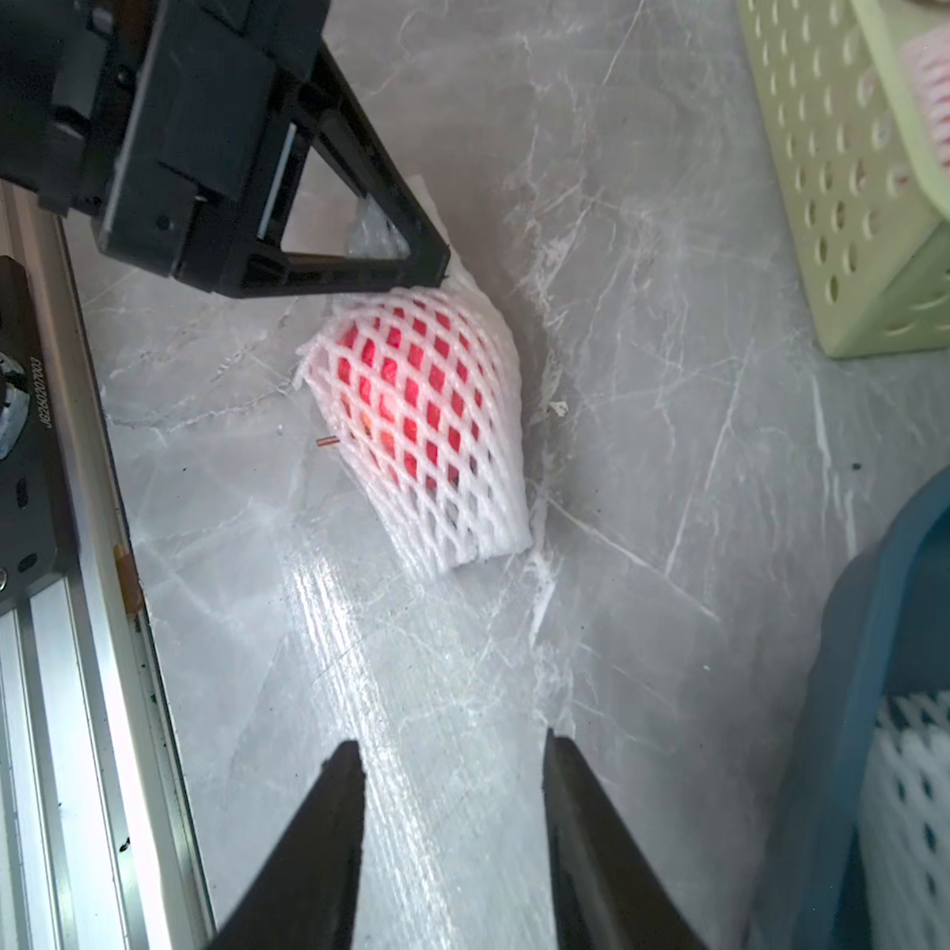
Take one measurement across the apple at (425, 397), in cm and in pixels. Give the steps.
Actual size ≈ 5.1 cm
Endpoints: (340, 384), (483, 406)
Size in the image = √((483 - 340)² + (406 - 384)²) = 145 px
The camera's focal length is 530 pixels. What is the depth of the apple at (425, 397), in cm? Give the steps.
Depth = focal length · actual size / size in the image = 530 · 5.1 / 145 = 18.6 cm
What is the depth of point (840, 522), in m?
0.181
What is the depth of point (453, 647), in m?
0.200
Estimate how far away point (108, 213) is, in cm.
10.3
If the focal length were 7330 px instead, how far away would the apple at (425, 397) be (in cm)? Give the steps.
Depth = focal length · actual size / size in the image = 7330 · 5.1 / 145 = 257.8 cm
